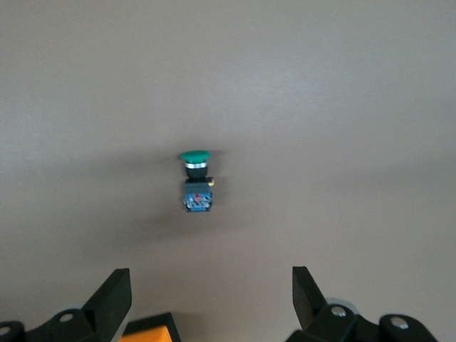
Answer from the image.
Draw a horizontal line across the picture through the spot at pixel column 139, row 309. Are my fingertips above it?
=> Yes.
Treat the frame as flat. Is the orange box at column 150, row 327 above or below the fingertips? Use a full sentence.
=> The orange box at column 150, row 327 appears below the fingertips in the frame.
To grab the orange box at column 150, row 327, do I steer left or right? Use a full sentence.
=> With respect to the fingers, the orange box at column 150, row 327 is located on the left.
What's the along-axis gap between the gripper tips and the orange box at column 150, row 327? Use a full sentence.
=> The forward distance from the fingertips along the gripper's axis to the orange box at column 150, row 327 is 21.5 centimetres.
